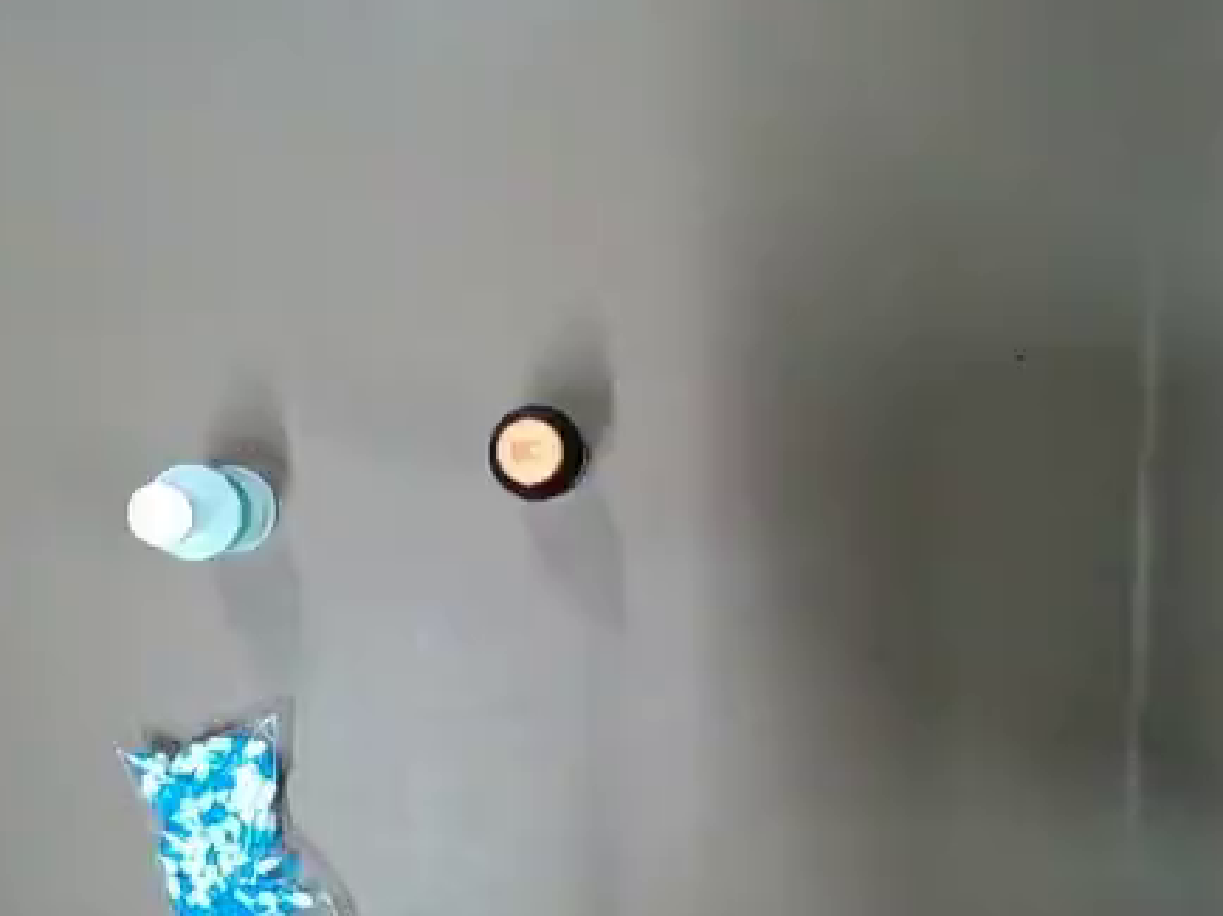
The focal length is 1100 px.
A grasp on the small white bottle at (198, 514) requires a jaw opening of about 4cm.
